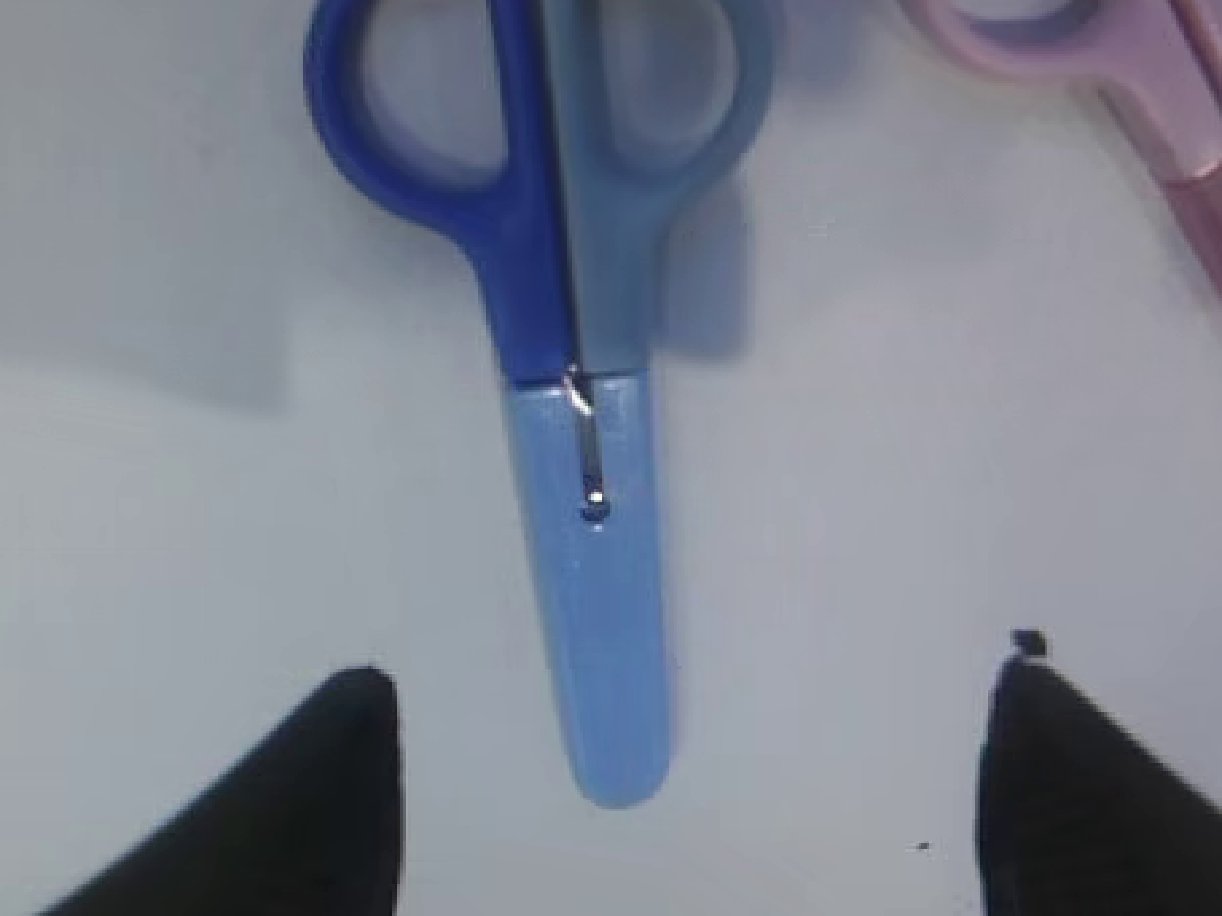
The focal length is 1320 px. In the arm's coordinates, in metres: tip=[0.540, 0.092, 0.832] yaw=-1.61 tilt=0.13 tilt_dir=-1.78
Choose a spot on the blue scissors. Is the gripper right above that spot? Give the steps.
Blue scissors: at (557, 237)
Going straight down, the gripper lands at: (633, 506)
Error right in the image ≈ -0.008 m
Error up in the image ≈ 0.037 m
Image right, in the arm's axes = (cos(yaw), sin(yaw)) = (cos(-1.61), sin(-1.61)) = (-0.039, -0.999)
Image up, in the arm's axes = (-sin(yaw), cos(yaw)) = (0.999, -0.039)
Move = error right * image right + error up * image up = -0.008 * (-0.039, -0.999) + 0.037 * (0.999, -0.039) = (0.037, 0.007) m
Goal = tip + move = (0.540, 0.092) + (0.037, 0.007) = (0.577, 0.099) m
Distance to move = sqrt(0.037^2 + 0.007^2) = 0.038 m
Lined up (within 0.02 m)? 0.038 >= 0.02, so no
